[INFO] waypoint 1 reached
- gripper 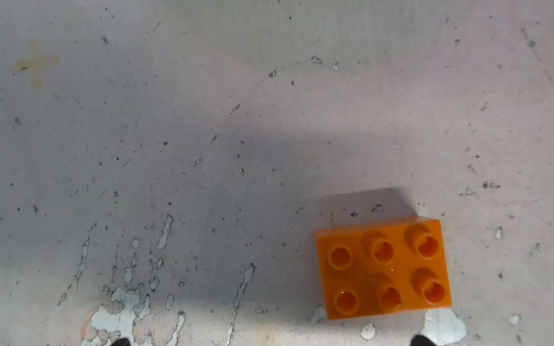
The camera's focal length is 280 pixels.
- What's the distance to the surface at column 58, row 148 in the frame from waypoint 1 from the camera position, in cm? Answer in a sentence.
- I'd estimate 14.1 cm.
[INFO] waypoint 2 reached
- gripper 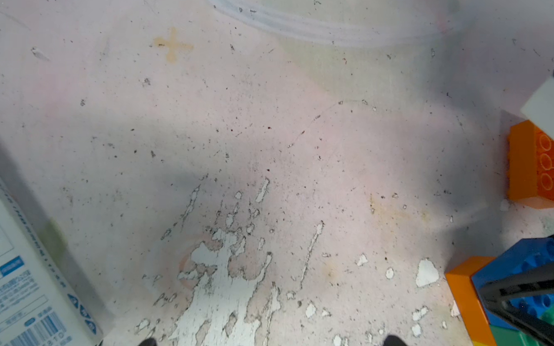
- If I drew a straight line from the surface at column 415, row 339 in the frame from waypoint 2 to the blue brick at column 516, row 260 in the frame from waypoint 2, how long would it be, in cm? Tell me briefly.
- Approximately 8.1 cm.
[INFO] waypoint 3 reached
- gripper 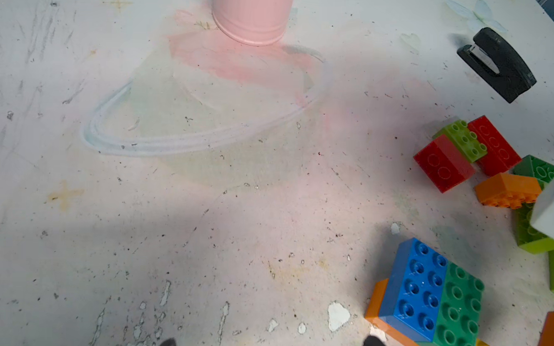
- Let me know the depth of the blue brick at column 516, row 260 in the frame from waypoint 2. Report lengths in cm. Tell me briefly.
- 18.4 cm or so.
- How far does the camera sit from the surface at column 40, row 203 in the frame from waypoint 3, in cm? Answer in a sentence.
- The surface at column 40, row 203 in the frame from waypoint 3 sits about 20.8 cm away.
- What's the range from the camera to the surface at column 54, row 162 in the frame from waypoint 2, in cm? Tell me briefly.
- Approximately 15.2 cm.
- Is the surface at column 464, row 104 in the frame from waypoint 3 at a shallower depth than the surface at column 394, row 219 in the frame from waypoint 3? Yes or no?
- no
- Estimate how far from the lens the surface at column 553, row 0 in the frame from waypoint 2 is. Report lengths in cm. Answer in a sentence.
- The camera is 31.8 cm from the surface at column 553, row 0 in the frame from waypoint 2.
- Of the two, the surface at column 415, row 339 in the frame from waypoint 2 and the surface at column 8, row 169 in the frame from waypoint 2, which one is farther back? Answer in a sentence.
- The surface at column 415, row 339 in the frame from waypoint 2 is farther.
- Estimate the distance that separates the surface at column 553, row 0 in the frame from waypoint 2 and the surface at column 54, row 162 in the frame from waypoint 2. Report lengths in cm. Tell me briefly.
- approx 48.6 cm
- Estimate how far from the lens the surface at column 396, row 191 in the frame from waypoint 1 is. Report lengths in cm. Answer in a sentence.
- Its depth is about 12.8 cm.
